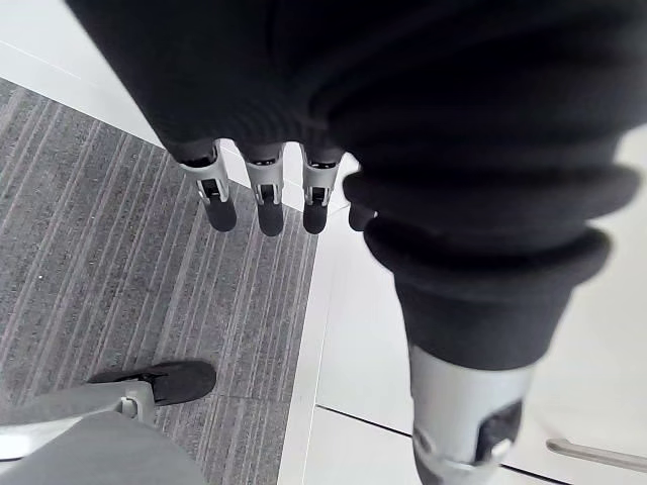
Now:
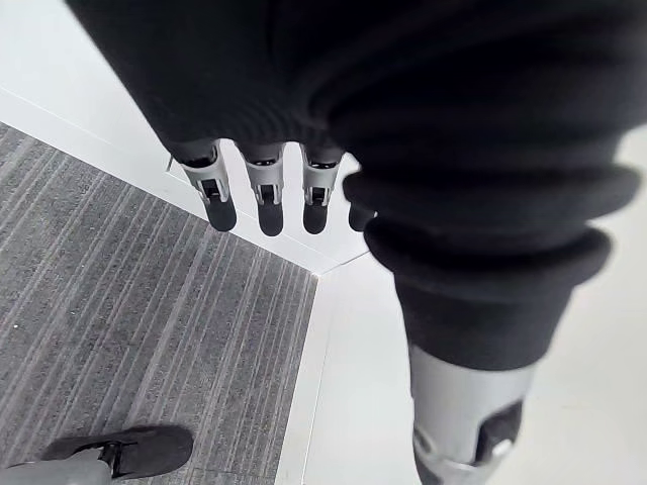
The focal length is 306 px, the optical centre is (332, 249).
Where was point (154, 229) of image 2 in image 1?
[155, 179]
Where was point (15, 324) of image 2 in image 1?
[40, 275]
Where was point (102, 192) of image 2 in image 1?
[100, 142]
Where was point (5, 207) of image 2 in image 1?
[9, 162]
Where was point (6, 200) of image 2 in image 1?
[9, 155]
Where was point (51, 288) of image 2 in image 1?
[66, 240]
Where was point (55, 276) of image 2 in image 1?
[68, 228]
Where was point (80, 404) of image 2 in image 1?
[111, 344]
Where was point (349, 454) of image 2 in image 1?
[355, 377]
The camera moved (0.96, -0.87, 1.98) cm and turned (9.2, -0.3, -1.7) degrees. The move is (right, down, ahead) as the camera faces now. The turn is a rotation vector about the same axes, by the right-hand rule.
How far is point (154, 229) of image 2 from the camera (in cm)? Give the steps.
Match in image 1: (155, 179)
Lens distortion: small
Corrected for the turn = (155, 179) rotated by (-9.2, 0.3, 1.7) degrees = (163, 224)
Parallax in x = 163 - 154 = 9 px, too small to triangulate
Depth ~ 56.9 cm
